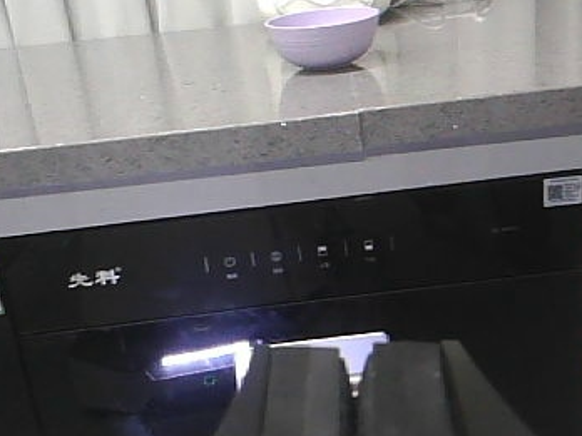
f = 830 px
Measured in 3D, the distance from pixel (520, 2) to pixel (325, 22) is 41.6 cm.
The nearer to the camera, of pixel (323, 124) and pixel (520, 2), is pixel (323, 124).
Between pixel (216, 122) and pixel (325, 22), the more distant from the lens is pixel (325, 22).
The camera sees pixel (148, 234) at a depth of 84.6 cm.
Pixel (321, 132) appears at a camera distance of 78.7 cm.
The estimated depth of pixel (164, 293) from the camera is 86.9 cm.
